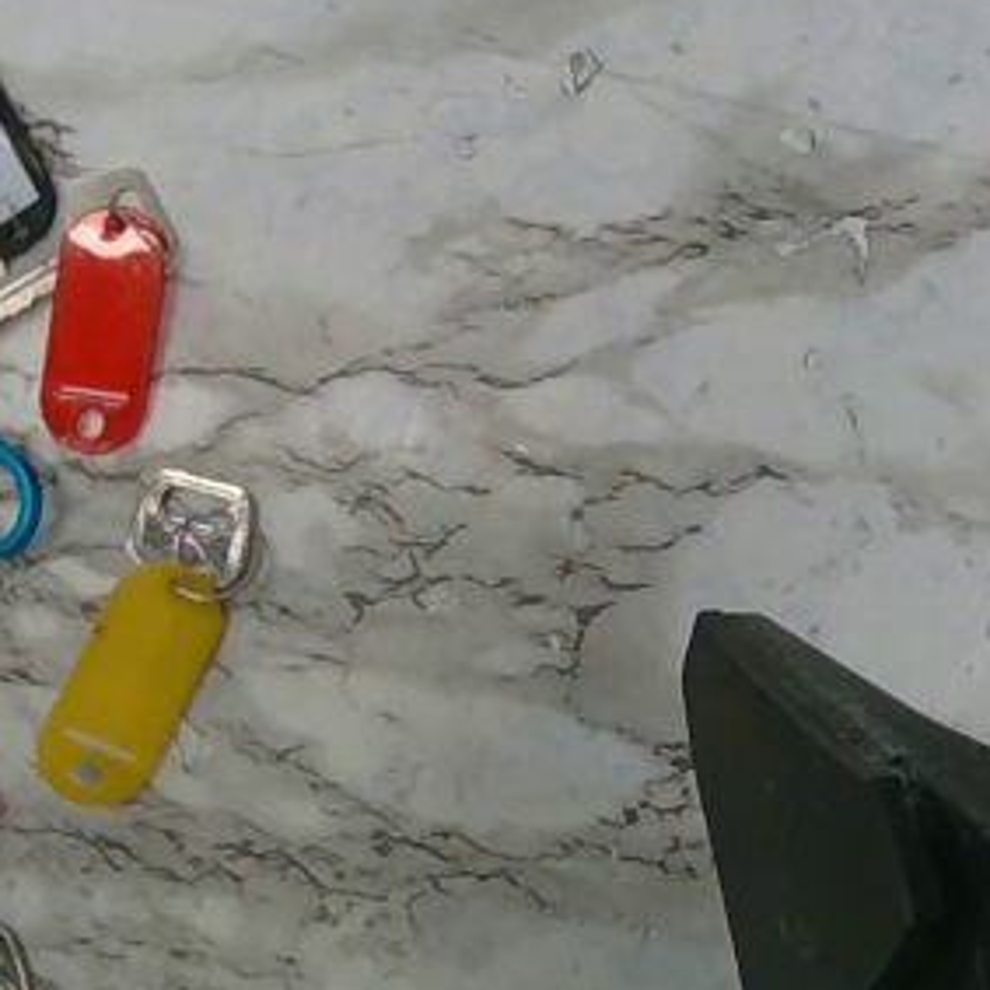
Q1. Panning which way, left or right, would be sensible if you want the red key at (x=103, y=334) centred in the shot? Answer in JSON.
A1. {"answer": "left"}

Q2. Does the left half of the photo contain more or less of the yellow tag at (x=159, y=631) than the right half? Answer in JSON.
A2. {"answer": "more"}

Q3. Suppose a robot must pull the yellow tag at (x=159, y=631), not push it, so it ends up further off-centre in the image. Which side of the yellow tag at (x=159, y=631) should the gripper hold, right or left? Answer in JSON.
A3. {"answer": "left"}

